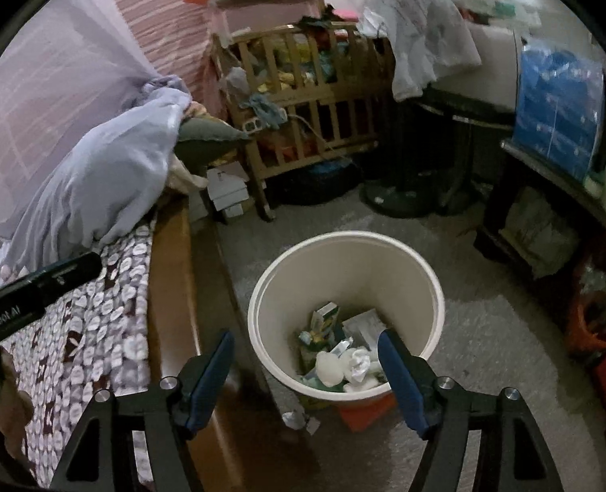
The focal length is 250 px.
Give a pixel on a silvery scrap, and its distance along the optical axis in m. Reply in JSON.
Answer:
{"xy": [298, 420], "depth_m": 0.471}

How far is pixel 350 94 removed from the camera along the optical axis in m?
0.900

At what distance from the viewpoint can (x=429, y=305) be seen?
11.88 inches

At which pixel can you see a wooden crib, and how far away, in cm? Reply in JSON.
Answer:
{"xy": [313, 117], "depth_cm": 91.9}

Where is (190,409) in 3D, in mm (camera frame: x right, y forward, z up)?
(-36, 60, -51)

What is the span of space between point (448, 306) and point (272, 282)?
57.5 cm

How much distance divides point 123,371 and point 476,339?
0.785m

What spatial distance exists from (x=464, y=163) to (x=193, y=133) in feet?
3.523

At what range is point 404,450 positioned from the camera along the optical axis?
1.275 feet

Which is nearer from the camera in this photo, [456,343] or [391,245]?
[391,245]

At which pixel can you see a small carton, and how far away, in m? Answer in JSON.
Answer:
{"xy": [325, 314], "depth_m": 0.462}

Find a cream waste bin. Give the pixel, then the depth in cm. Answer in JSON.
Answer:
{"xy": [357, 274], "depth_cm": 44.8}

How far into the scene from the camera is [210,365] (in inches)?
3.19

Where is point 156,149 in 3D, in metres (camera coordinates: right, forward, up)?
(-0.250, 0.351, 0.174)

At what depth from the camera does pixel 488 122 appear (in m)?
0.567

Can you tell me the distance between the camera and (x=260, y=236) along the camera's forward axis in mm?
1052

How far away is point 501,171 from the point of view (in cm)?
58.8

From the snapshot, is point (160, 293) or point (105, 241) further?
point (105, 241)

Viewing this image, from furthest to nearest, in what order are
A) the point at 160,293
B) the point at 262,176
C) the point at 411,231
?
the point at 262,176 > the point at 411,231 > the point at 160,293

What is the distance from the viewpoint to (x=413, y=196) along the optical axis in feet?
3.355

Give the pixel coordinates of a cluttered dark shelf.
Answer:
(541, 194)

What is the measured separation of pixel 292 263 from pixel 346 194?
0.862 metres
